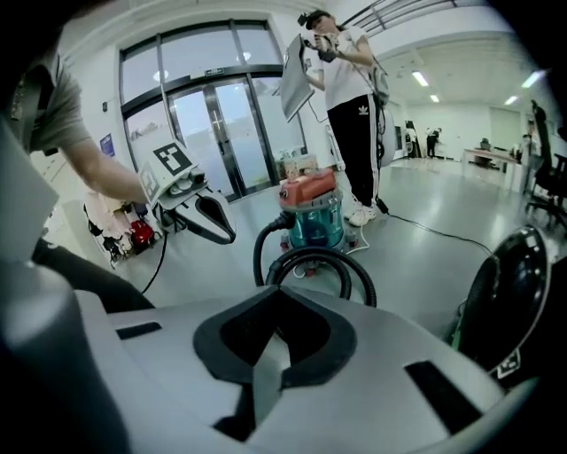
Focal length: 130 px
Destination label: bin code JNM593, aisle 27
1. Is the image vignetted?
Yes, the corners are dark.
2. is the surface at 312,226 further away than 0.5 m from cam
yes
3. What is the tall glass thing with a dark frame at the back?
Glass double doors with windows
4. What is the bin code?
The bin code is JNM593.
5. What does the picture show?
A fisheye view over a gripper shows a red and teal vacuum cleaner on a grey floor, with a person standing behind it and another person holding a marked gripper at the left.
